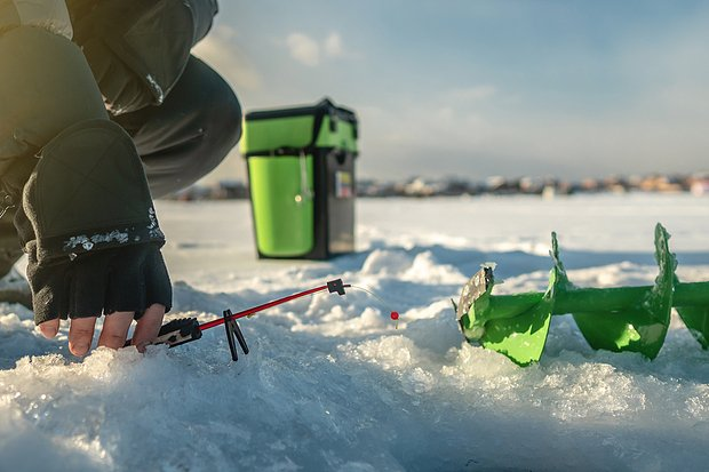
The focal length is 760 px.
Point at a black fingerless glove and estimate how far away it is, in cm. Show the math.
Location: (90, 228)
Edges: (81, 122), (100, 314)
Size in the image = sqrt((100 - 81)^2 + (314 - 122)^2) = 193 px
Physical size ≈ 14.5 cm
Depth = focal length * physical size / size in the image = 760 * 14.5 / 193 = 57.1 cm
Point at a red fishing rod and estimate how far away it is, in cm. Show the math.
Location: (229, 320)
Edges: (126, 343), (368, 290)
Size in the image = sqrt((368 - 126)^2 + (343 - 290)^2) = 248 px
Physical size ≈ 19.9 cm
Depth = focal length * physical size / size in the image = 760 * 19.9 / 248 = 61.0 cm
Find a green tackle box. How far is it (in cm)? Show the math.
Location: (302, 180)
Edges: (300, 106), (304, 257)
Size in the image = sqrt((304 - 300)^2 + (257 - 106)^2) = 151 px
Physical size ≈ 38.5 cm
Depth = focal length * physical size / size in the image = 760 * 38.5 / 151 = 193.8 cm
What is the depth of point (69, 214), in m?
0.57
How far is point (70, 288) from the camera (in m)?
0.57
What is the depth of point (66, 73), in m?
0.61
